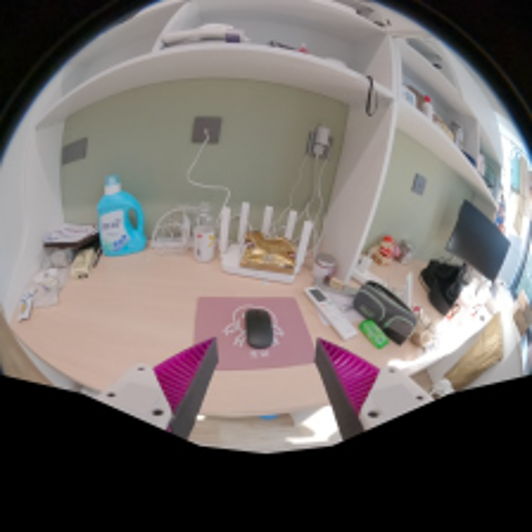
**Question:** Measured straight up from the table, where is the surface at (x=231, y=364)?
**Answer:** approximately 0.0 cm

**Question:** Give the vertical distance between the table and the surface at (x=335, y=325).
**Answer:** approximately 1.9 cm

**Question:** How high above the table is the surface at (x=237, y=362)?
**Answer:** approximately 0.0 cm

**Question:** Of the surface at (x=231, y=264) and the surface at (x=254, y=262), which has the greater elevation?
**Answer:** the surface at (x=254, y=262)

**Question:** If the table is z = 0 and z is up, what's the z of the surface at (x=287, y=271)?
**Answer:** approximately 4.8 cm

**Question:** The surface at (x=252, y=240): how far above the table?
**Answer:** approximately 10.7 cm

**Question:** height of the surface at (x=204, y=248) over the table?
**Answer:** approximately 5.5 cm

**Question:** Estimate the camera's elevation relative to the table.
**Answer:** approximately 37.2 cm

